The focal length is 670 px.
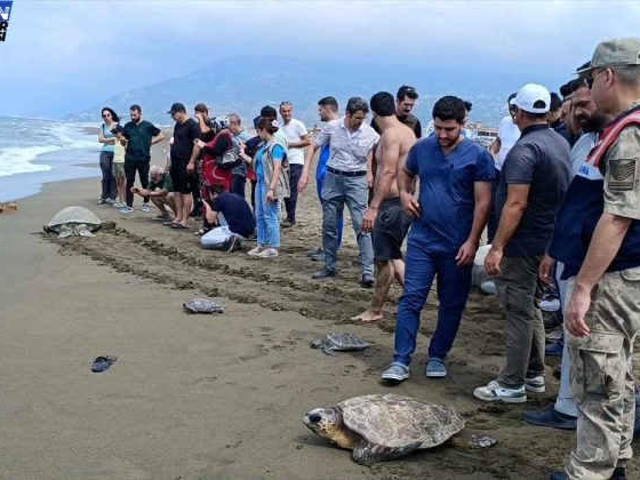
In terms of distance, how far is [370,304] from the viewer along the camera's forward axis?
19.1 ft

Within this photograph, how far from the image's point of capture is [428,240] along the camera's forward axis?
4.26m

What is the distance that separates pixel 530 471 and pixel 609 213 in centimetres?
130

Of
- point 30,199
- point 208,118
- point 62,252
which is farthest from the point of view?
point 30,199

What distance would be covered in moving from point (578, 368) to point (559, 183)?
1.41 metres

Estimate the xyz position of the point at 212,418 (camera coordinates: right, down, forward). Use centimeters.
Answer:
(-58, 97, 361)

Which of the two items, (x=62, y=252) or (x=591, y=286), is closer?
(x=591, y=286)

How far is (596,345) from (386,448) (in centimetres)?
107

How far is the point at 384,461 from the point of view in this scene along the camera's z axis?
3.19m

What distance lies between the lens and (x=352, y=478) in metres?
3.05

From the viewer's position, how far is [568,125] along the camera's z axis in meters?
4.62

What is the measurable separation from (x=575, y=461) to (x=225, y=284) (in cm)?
439

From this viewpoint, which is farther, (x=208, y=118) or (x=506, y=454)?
(x=208, y=118)

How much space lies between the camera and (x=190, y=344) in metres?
4.82

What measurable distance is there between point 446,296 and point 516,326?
0.50m

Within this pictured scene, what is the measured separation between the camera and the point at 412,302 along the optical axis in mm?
4234

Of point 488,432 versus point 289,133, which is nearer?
point 488,432

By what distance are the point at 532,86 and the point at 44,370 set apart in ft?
11.2

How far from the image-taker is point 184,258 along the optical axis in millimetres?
7786

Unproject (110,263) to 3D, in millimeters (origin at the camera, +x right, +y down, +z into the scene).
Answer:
(-2335, 261, 7365)

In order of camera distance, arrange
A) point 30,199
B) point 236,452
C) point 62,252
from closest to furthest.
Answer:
point 236,452 < point 62,252 < point 30,199

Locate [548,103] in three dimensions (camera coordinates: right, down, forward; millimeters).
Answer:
(1247, -749, 3758)

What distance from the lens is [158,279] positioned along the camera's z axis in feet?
22.0
